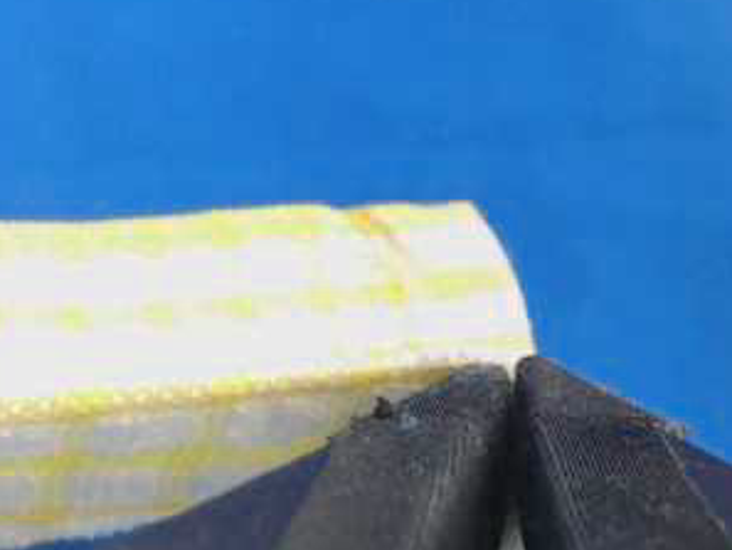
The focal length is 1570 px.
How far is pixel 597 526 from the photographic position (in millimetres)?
95

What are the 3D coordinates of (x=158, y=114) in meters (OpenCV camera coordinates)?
(-0.035, -0.027, 0.274)

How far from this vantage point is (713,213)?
0.898 ft

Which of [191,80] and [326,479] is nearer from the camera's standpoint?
[326,479]

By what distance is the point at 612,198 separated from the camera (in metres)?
0.274

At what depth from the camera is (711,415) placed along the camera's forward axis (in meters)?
0.259

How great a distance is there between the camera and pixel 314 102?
27.7 cm

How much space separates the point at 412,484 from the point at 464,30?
0.189m

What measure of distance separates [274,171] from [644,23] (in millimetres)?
74

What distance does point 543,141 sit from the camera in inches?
10.91

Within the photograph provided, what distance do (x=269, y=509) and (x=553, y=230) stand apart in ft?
0.581

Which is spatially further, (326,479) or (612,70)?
(612,70)

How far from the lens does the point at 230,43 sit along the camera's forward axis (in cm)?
28.1

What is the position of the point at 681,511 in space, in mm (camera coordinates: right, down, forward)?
(20, 15, 97)

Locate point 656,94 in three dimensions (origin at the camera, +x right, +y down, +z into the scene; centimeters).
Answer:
(5.3, -3.3, 28.2)

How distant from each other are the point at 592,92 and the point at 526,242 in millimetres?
33

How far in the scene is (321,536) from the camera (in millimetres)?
93

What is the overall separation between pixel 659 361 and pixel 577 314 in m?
0.016

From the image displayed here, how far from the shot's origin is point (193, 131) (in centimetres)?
27.3
